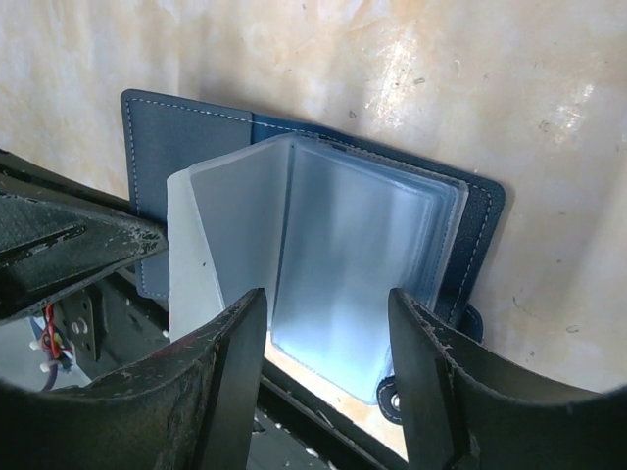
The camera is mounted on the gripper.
Q: Depth reading at the surface at column 552, row 333? Measure in metres.
A: 0.129 m
Q: is the surface at column 351, row 62 nearer to camera compared to the surface at column 597, row 343
(yes/no)
A: no
Q: Camera-to-surface at column 357, row 211 range? Measure in metres.
A: 0.151 m
Q: Where along the depth axis is the surface at column 196, row 109, counting from the camera? Measure in metres.
A: 0.170 m
Q: Estimate the true distance between the surface at column 552, row 333 and the surface at column 357, row 211. Measure in metres.
A: 0.075 m
Q: What's the length of the vector from the surface at column 351, row 62 to the surface at column 597, row 343? Measure in metres.
A: 0.122 m
